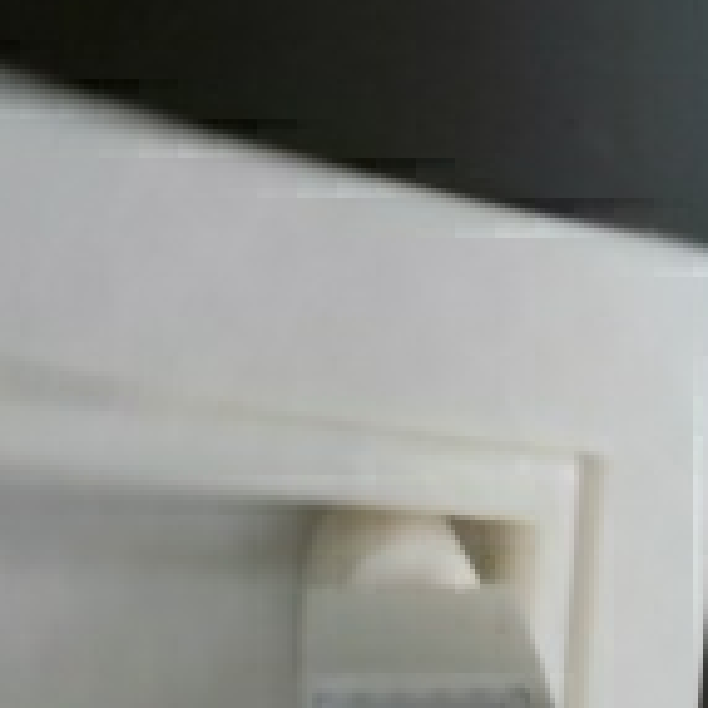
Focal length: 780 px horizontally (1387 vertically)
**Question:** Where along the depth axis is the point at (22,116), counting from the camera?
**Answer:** 10.7 cm

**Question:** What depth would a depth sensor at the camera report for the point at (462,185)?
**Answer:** 14.4 cm

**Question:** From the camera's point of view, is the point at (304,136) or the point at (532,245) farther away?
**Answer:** The point at (304,136)

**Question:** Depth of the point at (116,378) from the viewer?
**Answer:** 11.2 cm

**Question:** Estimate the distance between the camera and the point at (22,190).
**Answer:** 10.7 cm

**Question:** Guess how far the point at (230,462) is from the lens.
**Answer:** 11.5 cm

